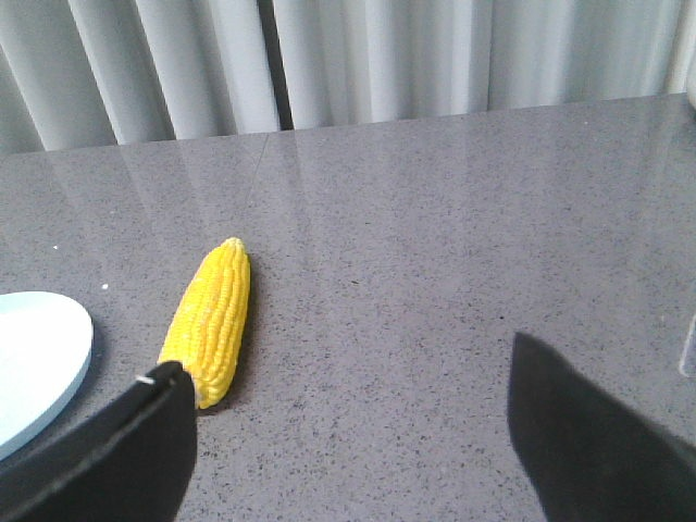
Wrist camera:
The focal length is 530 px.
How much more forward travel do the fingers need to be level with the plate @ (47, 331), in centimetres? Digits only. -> 28.9
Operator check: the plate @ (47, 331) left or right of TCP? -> left
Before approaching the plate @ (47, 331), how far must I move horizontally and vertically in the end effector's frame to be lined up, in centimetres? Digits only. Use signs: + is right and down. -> [-24.8, 14.7]
